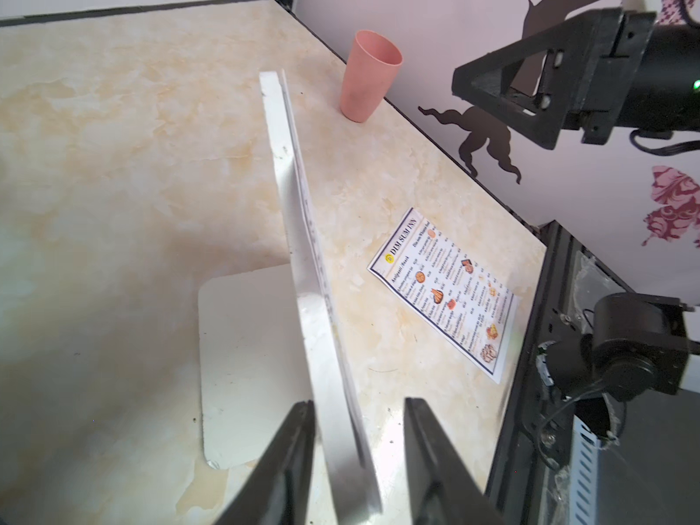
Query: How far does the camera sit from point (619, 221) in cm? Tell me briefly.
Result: Point (619, 221) appears at a camera distance of 52.9cm.
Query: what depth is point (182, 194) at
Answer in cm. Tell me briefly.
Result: The estimated depth of point (182, 194) from the camera is 31.9cm.
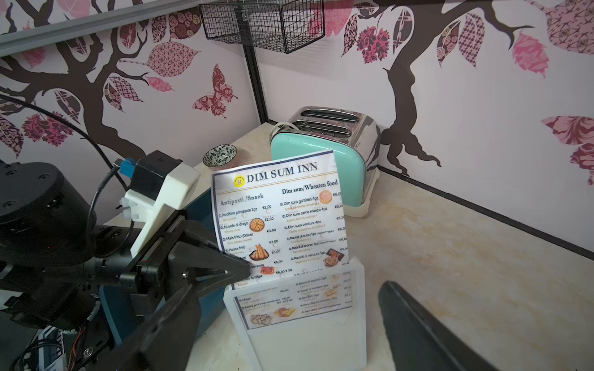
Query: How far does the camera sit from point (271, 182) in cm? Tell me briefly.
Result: Point (271, 182) appears at a camera distance of 22.0cm.
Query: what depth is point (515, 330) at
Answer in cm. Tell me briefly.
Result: The estimated depth of point (515, 330) from the camera is 34.0cm.
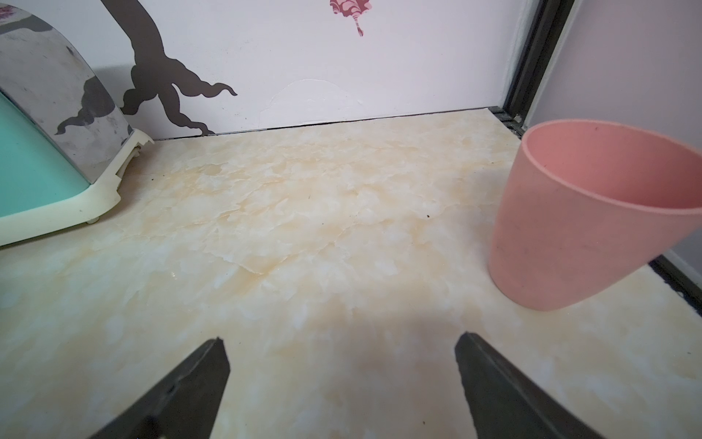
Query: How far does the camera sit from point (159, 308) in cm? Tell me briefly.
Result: Point (159, 308) appears at a camera distance of 20.9cm.
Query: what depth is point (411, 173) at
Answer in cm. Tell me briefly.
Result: The estimated depth of point (411, 173) from the camera is 30.3cm.
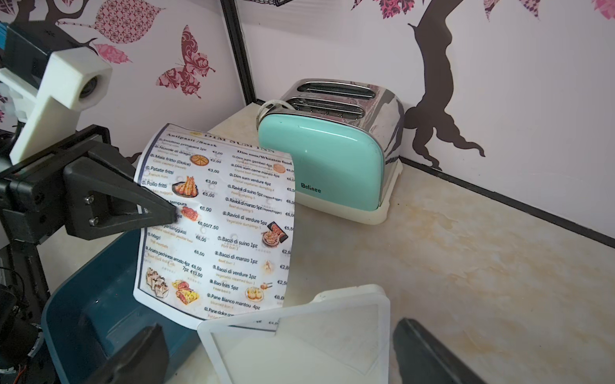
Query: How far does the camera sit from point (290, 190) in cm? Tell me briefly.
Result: Point (290, 190) appears at a camera distance of 23.5cm.
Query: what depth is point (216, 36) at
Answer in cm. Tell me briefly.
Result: The estimated depth of point (216, 36) from the camera is 78.2cm.
